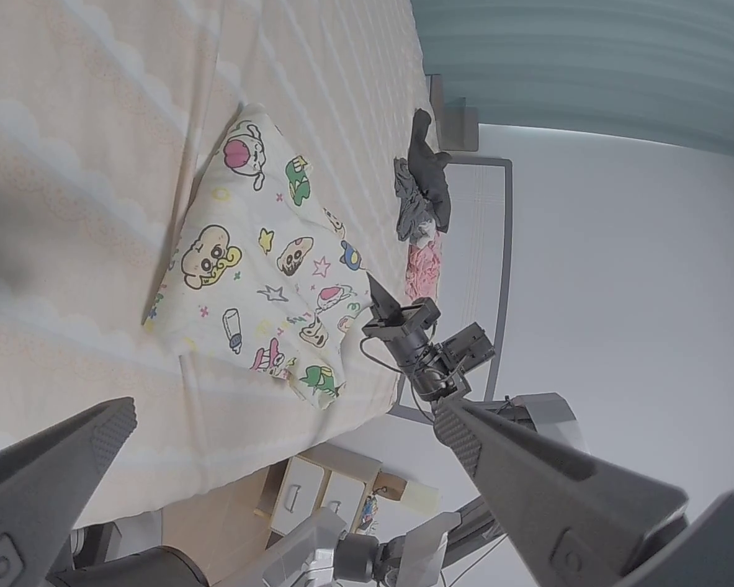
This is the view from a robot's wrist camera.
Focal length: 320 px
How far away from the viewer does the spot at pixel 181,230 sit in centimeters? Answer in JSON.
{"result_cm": 19.9}
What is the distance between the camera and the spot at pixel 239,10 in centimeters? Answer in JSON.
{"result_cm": 19.7}
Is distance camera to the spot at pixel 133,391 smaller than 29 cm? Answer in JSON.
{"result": true}
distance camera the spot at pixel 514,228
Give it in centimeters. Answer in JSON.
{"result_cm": 168.7}
